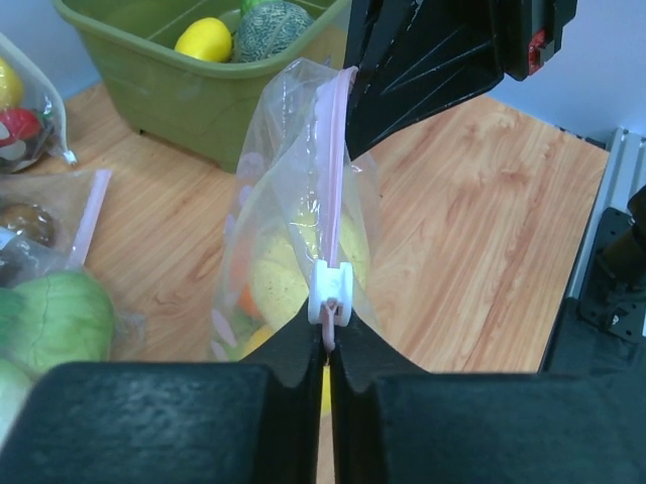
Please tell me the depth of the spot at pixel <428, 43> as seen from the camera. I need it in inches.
6.1 in.
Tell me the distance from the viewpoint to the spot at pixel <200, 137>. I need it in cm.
46.5 cm.
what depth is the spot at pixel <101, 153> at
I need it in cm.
50.8 cm.
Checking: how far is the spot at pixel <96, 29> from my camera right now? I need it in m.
0.378 m.
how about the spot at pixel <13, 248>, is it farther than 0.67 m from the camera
No.
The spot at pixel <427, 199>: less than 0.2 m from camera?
No.
